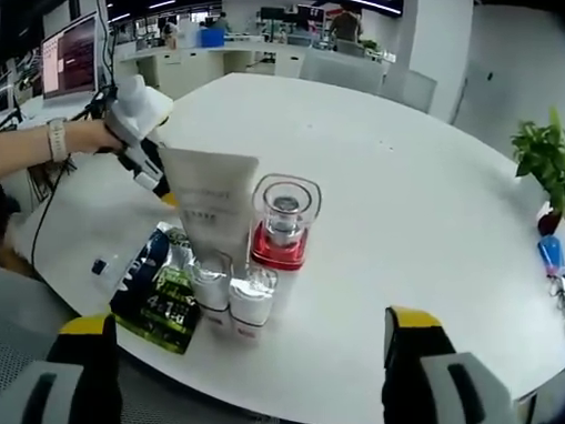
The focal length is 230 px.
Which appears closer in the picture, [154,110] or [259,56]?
[154,110]

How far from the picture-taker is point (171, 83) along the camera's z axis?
2382 millimetres

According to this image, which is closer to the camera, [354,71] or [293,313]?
[293,313]

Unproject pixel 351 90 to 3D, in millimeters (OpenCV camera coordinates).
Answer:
(332, -552, 942)

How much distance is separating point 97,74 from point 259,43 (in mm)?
2889

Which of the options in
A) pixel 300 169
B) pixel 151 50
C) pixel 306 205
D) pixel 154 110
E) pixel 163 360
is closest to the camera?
pixel 306 205

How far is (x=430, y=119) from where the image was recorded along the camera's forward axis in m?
0.853

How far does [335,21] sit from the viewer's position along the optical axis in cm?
280.6

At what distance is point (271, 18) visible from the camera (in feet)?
11.925

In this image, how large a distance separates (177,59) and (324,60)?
6.855ft

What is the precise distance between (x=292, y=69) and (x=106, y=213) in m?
2.221

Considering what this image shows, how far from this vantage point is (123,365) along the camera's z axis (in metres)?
0.167

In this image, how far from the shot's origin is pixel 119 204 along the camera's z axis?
0.325 m

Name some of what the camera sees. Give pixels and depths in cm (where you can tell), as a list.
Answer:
- clear-topped red-based bottle (282, 224)
- round white table (397, 200): 39.9 cm

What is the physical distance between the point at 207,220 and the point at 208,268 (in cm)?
3.1

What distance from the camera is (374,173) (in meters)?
0.452

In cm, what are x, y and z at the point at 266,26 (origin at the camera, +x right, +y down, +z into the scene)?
(-17.2, -388.9, 375.7)

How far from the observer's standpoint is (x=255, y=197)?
0.130 meters
